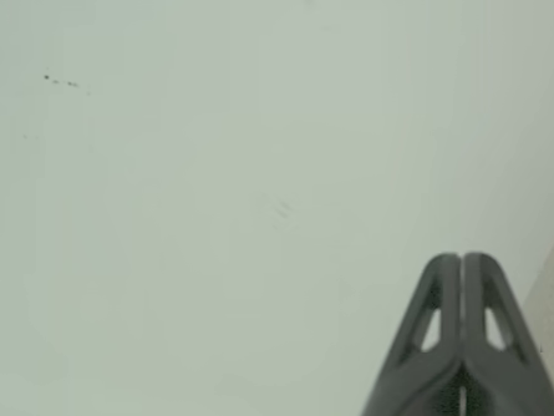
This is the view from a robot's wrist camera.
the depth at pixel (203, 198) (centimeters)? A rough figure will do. 78 centimeters
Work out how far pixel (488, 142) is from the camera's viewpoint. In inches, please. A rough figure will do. 25 inches
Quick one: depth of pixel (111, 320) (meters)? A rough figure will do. 0.95 meters
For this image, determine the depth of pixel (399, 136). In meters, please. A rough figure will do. 0.66 meters
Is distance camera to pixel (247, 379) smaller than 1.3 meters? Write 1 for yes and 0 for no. 1
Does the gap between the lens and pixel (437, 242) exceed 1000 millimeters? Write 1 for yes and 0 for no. 0
